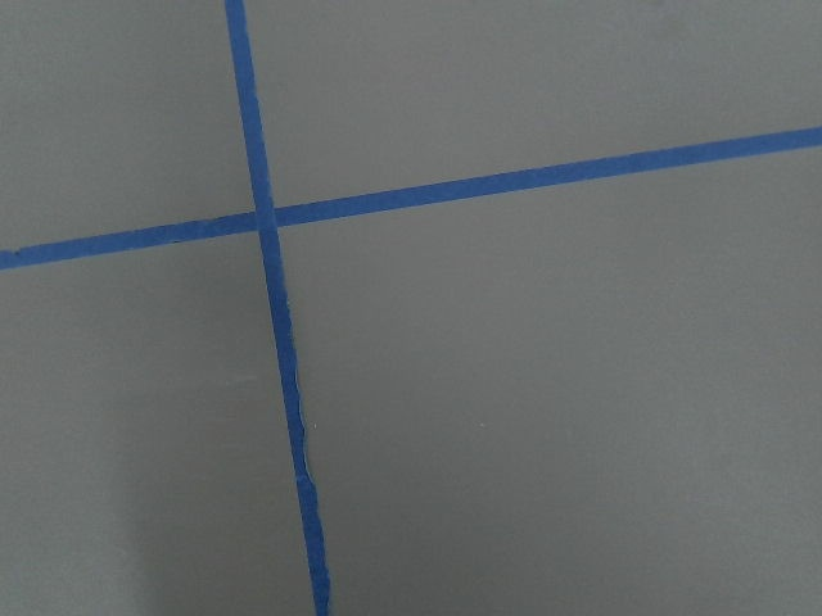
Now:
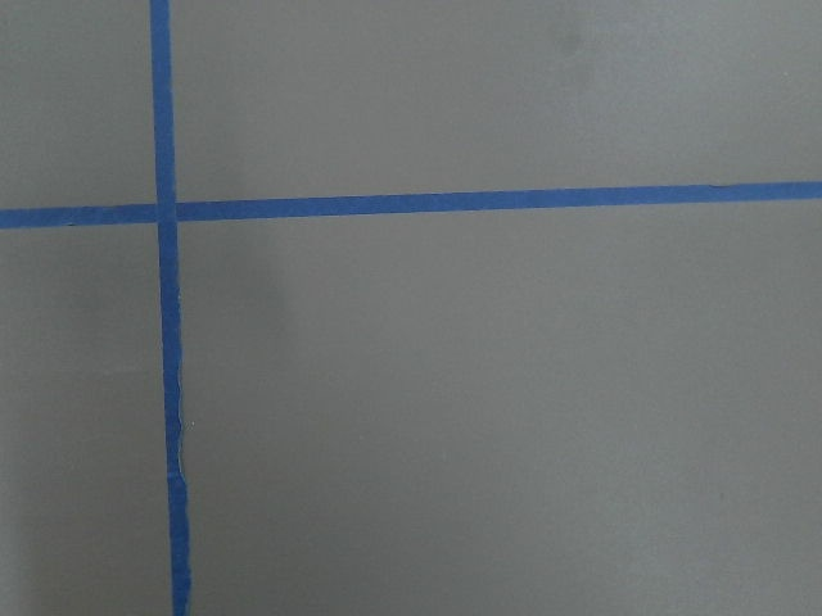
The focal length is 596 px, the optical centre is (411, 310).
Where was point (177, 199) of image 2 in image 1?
[275, 205]
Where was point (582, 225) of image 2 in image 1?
[691, 184]
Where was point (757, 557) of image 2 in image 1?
out of view
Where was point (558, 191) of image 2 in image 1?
[662, 151]
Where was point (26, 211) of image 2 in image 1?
[131, 233]
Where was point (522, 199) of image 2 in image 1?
[624, 164]
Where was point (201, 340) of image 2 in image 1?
[313, 343]
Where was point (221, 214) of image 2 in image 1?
[320, 215]
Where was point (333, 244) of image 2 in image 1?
[434, 233]
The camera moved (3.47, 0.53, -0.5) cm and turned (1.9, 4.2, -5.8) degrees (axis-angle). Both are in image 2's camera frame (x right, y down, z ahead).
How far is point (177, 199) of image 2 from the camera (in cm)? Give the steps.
Match in image 1: (275, 205)
Lens distortion: small
With the camera's turn undone = (275, 205) rotated by (-1.9, -4.2, 5.8) degrees = (240, 208)
Shift in x = 240 - 177 = 63 px
Pixels from centre = 240 - 411 = -171 px
Depth = (focal length * move right - pixels from centre * move ahead) / shift = (596 * 3.47 - (-171) * (-0.5)) / 63 = (2068.12 - 85.5) / 63 = 1982.62 / 63 = 31.5 cm
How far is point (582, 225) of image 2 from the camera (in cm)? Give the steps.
Match in image 1: (691, 184)
Lens distortion: small
With the camera's turn undone = (691, 184) rotated by (-1.9, -4.2, 5.8) degrees = (648, 234)
Shift in x = 648 - 582 = 66 px
Pixels from centre = 648 - 411 = 237 px
Depth = (focal length * move right - pixels from centre * move ahead) / shift = (596 * 3.47 - 237 * (-0.5)) / 66 = (2068.12 - (-118.5)) / 66 = 2186.62 / 66 = 33.1 cm
